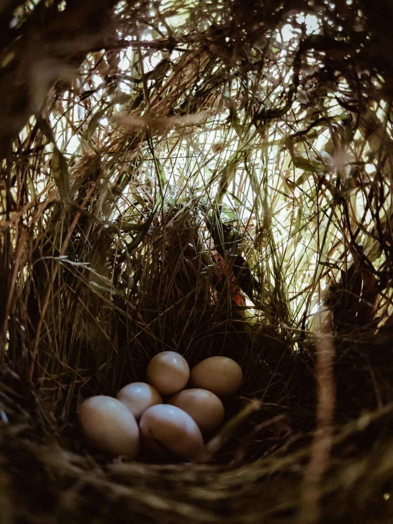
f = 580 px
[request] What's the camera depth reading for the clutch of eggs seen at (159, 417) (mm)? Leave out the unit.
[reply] 439
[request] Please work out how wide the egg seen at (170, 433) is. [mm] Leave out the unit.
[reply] 40
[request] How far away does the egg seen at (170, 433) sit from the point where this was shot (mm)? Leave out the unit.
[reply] 433
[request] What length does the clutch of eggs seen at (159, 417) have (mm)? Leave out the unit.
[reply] 131
